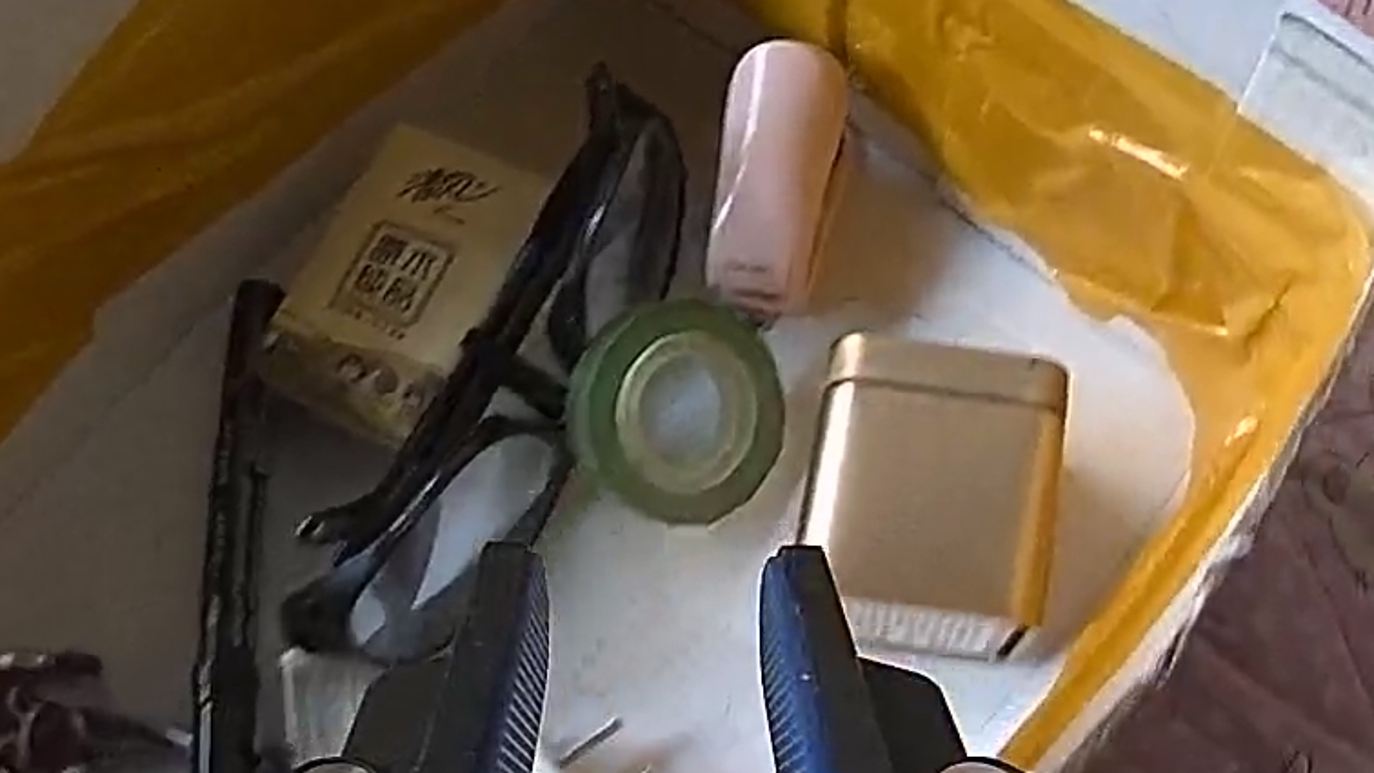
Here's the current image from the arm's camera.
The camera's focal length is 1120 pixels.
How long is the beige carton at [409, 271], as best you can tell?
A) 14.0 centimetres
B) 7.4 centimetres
B)
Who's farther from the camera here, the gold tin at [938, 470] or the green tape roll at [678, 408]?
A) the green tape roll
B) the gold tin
A)
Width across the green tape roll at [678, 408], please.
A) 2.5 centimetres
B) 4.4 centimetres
B)
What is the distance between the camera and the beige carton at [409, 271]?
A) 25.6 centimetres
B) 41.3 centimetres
A)
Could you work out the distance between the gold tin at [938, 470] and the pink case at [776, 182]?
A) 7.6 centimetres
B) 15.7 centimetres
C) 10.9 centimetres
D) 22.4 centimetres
A)
